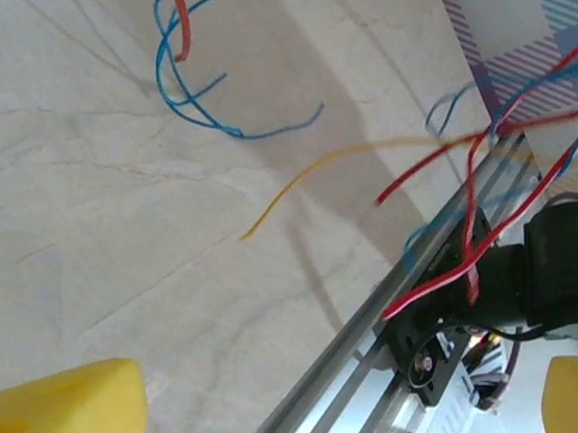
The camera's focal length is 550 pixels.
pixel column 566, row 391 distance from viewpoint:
3.3 in.
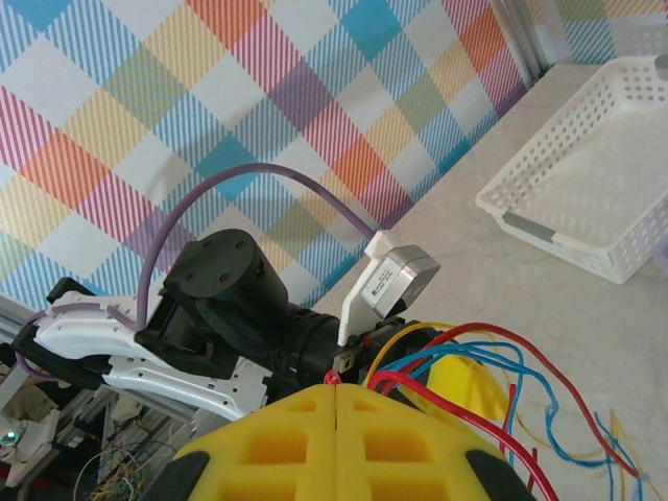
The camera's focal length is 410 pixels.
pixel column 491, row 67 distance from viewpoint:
32.6 in.
